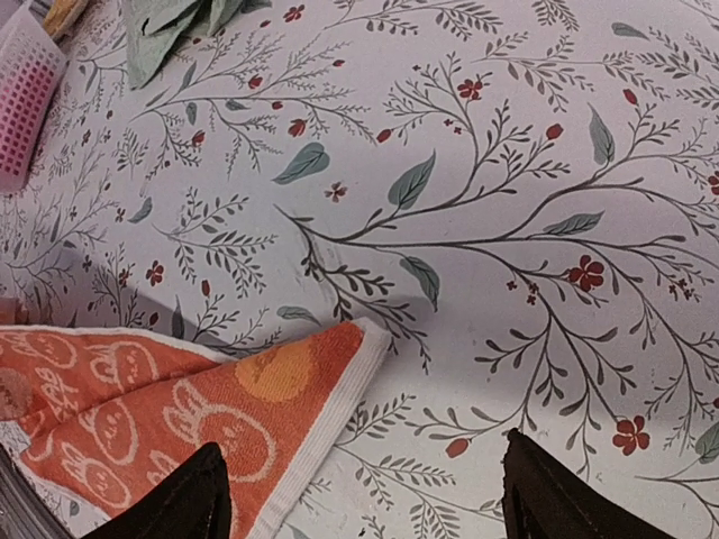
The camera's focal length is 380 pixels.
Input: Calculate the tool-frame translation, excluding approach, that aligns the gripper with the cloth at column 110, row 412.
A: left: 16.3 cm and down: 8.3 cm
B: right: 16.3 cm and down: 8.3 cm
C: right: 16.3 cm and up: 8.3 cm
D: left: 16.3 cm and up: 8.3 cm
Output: A: left: 16.3 cm and down: 8.3 cm
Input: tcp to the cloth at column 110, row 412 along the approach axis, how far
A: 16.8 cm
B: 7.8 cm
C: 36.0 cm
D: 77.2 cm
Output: B: 7.8 cm
